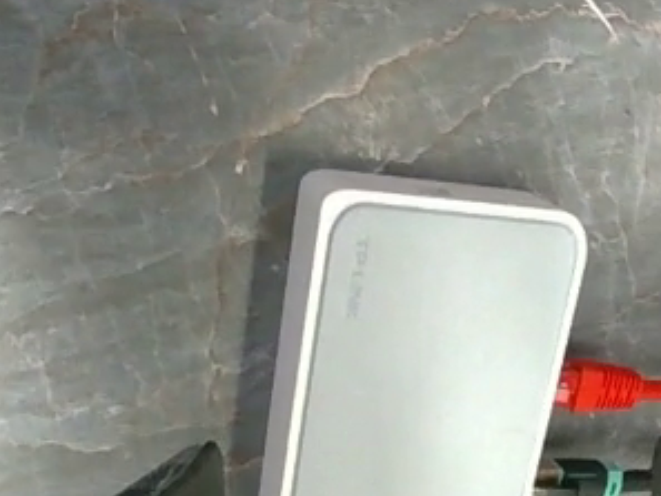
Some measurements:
Q1. How far off is the spot at <597, 63> from whoever took this picture, in centimetres?
A1. 25.0

Q2. dist the spot at <399, 27> to the spot at <639, 385>, in centimetres?
A2. 12.1

Q3. Distance of the spot at <597, 63> relative to the spot at <497, 61>, in centimetres?
A3. 2.9

Q4. Tell me how far into the scene the spot at <399, 27> sits, measured from the camera. (in centimetres)
A4. 23.3

Q5. Give me the range from the camera to the spot at <497, 61>. (in centimetres)
A5. 24.2

